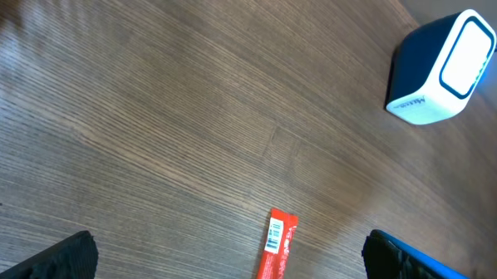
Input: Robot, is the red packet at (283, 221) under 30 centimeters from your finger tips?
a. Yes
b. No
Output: a.
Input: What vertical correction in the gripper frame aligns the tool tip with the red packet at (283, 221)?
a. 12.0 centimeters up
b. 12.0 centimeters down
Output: b.
